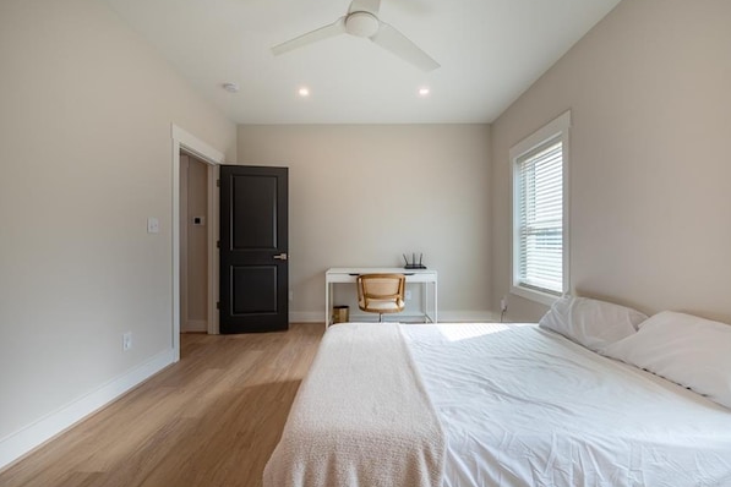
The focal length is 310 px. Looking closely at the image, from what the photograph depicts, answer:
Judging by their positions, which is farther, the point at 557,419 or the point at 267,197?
the point at 267,197

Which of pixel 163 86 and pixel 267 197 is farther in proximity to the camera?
pixel 267 197

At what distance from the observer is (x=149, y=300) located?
7.86 feet

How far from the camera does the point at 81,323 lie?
1.80m

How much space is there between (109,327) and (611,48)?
148 inches

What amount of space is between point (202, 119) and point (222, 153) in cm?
50

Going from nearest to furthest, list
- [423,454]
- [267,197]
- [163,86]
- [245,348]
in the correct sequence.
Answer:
[423,454] < [163,86] < [245,348] < [267,197]

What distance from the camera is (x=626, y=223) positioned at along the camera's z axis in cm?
194

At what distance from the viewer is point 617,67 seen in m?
1.98

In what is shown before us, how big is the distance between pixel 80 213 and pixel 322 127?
2.84m

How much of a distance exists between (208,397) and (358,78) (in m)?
2.89

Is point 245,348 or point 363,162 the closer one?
point 245,348

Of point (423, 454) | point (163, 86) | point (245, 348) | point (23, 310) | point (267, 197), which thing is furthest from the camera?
point (267, 197)

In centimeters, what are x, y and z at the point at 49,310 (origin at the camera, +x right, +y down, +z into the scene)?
(-168, 35, 162)

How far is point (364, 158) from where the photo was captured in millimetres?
4038

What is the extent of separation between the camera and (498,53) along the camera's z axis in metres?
2.51

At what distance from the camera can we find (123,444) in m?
1.59

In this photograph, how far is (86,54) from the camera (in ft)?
6.00

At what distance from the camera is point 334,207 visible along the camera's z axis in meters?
4.05

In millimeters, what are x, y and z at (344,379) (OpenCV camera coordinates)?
(-83, 537, 1213)

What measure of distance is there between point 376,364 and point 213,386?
153 cm

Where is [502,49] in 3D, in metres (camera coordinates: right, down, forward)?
(1.09, -1.55, 2.46)

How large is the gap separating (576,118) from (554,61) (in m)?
0.63
